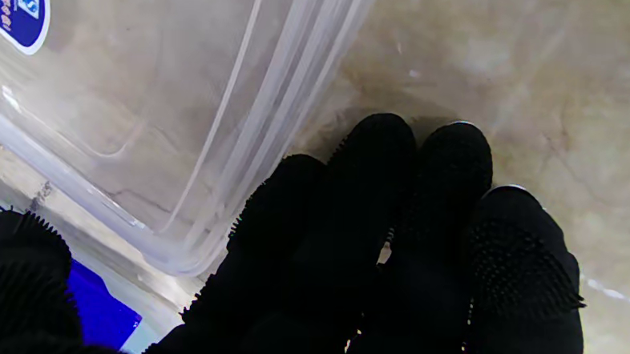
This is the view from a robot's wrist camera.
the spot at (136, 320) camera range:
163 mm
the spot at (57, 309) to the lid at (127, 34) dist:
84 mm
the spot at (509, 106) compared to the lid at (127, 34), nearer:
the spot at (509, 106)
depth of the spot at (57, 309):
78 mm
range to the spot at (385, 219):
110 mm
